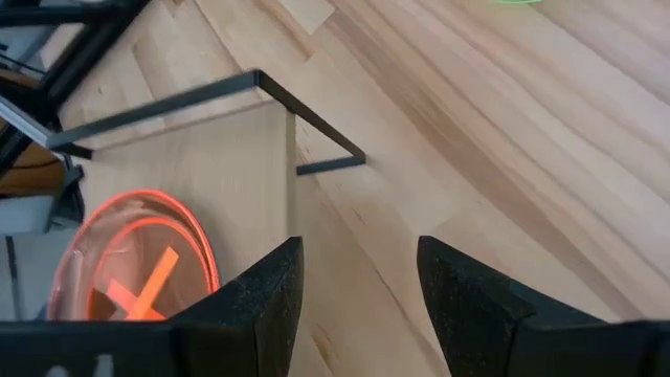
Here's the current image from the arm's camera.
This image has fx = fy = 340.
[request] I want to know the distance between the gripper fingertips and the orange translucent plate seen at <136, 272>.
(1) 19.5 cm
(2) 28.1 cm
[reply] (1)
